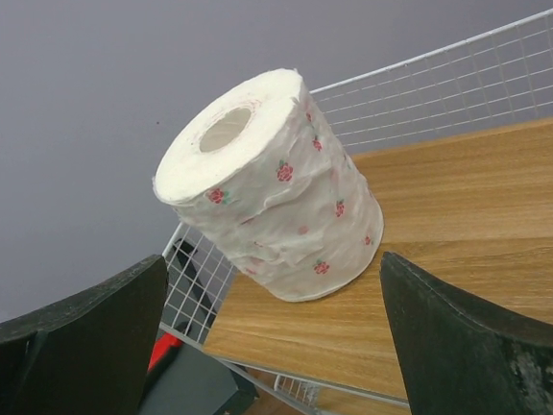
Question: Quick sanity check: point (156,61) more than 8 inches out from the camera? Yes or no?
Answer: yes

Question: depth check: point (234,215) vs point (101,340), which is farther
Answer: Point (234,215), I'd say.

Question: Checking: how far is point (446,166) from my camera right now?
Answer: 10.4 inches.

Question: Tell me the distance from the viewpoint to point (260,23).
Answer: Its depth is about 15.4 inches.

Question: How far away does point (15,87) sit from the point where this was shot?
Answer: Estimated at 18.3 inches.

